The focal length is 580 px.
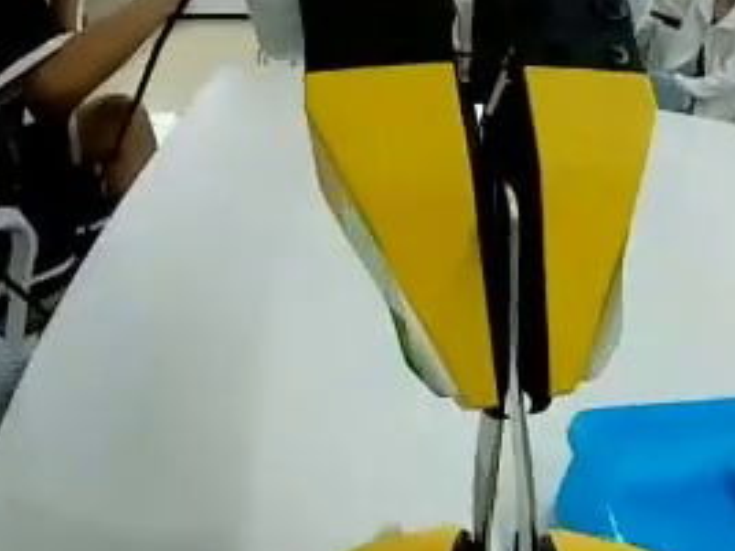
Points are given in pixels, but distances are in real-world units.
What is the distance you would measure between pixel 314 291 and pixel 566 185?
28.4cm

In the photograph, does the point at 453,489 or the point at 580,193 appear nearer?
the point at 580,193

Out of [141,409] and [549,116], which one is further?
[141,409]

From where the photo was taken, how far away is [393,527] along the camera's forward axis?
0.22 m

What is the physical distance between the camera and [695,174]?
0.57m

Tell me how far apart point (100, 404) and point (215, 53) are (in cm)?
364.7

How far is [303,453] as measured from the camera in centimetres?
25.2

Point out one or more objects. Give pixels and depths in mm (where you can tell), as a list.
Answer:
- table (179, 508): 223 mm
- tweezers (505, 472)
- blue container (711, 464): 233 mm

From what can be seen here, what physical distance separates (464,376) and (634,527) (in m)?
0.20

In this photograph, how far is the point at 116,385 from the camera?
0.28m

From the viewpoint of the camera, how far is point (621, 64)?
7.7cm

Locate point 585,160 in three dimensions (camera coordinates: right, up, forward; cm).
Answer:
(2.9, 1.6, 7.4)

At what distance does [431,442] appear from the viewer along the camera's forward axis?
0.26m

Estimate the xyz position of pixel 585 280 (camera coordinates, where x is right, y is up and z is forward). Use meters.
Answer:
(0.028, -0.001, 0.072)

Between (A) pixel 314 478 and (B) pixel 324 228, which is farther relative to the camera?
(B) pixel 324 228

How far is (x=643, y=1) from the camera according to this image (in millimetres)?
85

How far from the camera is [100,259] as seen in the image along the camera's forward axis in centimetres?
36.1

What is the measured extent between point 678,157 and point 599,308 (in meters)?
0.65
